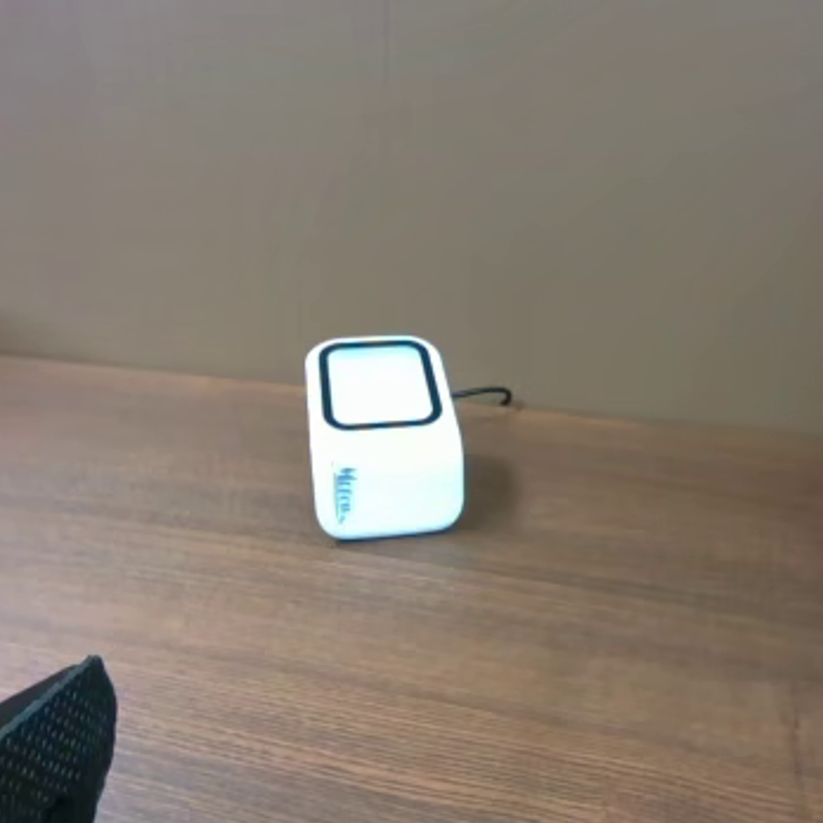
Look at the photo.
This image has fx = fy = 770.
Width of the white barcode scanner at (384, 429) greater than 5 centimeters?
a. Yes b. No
a
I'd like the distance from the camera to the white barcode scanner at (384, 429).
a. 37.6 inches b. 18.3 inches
b
